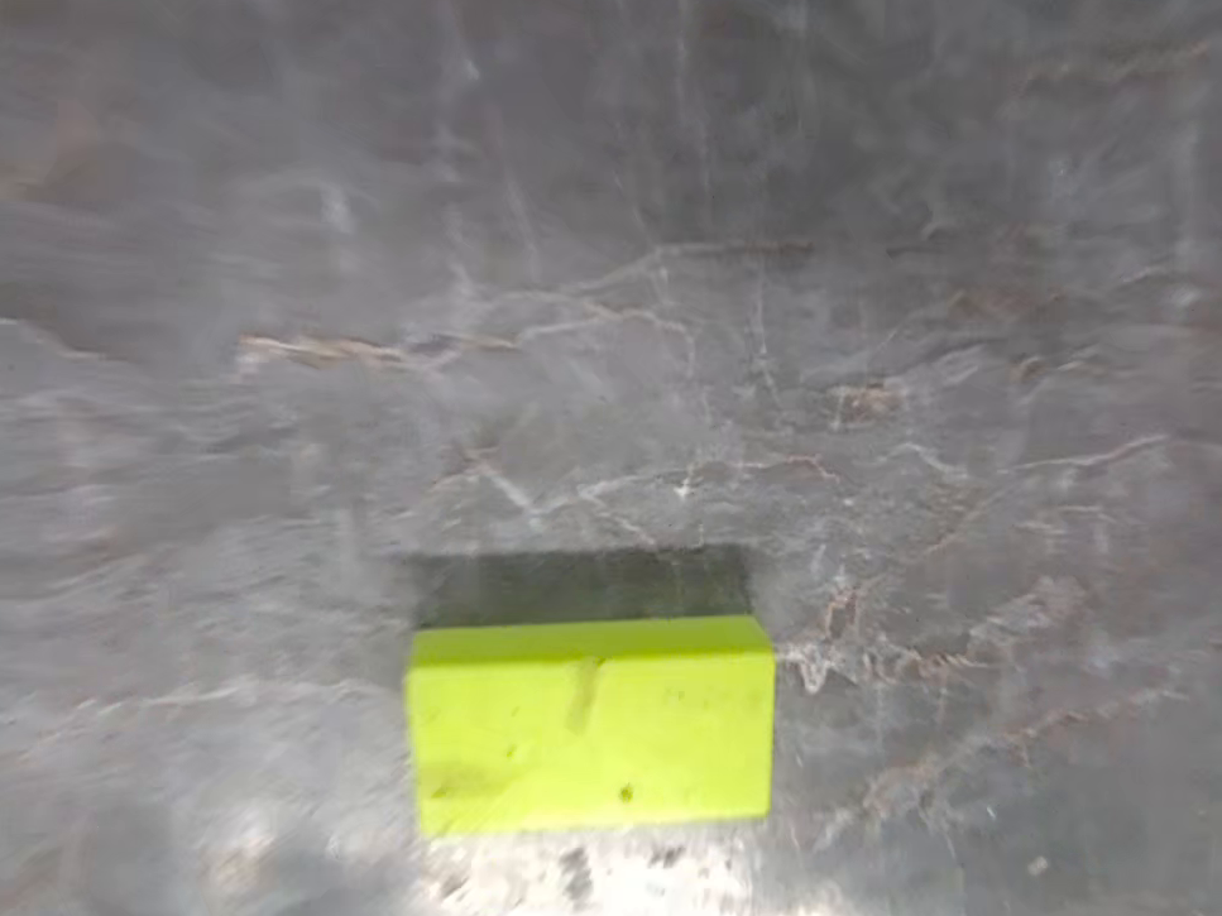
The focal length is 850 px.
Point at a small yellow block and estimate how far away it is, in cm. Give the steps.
Position in the image: (571, 725)
Endpoints: (410, 733), (773, 715)
Span in pixels = sqrt((773 - 410)**2 + (733 - 715)**2) = 363 px
Real span ~ 5.9 cm
Depth = focal length * real span / span in pixels = 850 * 5.9 / 363 = 13.8 cm
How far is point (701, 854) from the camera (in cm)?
16.1
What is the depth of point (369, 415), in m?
0.137
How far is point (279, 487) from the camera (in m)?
0.140
